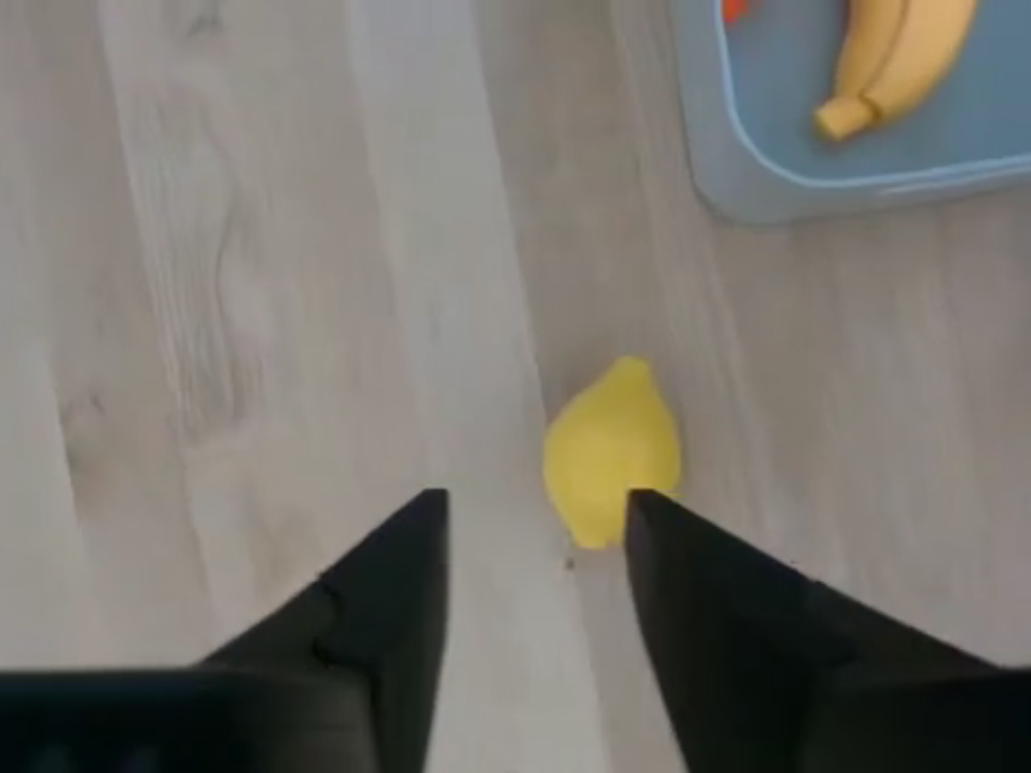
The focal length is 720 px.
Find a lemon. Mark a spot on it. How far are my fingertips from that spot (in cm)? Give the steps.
Where the fingertips would meet: pixel (545, 529), depth ≈ 11.0 cm
Lemon: pixel (609, 450), depth ≈ 21.5 cm
Ahead = object depth - fingertip depth = 21.5 - 11.0 = 10.5 cm
Right of the fingertips ≈ 2.9 cm
Down from the fingertips ≈ -0.5 cm
Total distance = √(ahead² + right² + down²) = √(10.5² + 2.9² + (-0.5)²) = 10.9 cm
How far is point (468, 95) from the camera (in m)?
0.254
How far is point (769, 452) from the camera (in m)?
0.246
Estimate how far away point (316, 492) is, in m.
0.265
